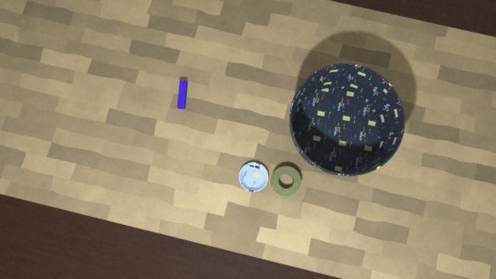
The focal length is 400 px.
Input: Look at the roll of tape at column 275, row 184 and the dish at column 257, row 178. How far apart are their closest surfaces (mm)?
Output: 6mm
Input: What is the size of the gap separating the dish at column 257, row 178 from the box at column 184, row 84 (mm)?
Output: 180mm
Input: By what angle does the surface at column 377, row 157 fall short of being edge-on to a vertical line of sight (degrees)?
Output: 9 degrees
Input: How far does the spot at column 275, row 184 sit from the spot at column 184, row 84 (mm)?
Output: 292mm
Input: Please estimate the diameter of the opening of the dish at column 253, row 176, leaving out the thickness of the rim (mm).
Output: 59mm
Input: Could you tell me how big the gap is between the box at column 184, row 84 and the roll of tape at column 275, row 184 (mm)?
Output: 237mm
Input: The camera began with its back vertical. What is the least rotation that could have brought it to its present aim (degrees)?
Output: 80 degrees
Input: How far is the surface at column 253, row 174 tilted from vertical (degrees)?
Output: 90 degrees
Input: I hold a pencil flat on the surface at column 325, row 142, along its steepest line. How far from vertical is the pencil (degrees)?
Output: 90 degrees
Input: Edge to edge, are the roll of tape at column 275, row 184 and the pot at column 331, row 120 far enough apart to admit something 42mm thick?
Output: no
